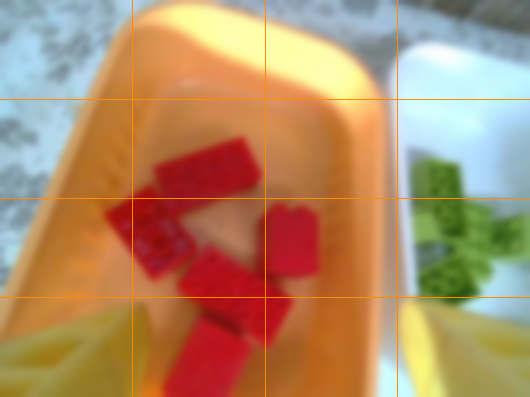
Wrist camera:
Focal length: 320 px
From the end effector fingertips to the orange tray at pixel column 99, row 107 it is 13.8 centimetres.
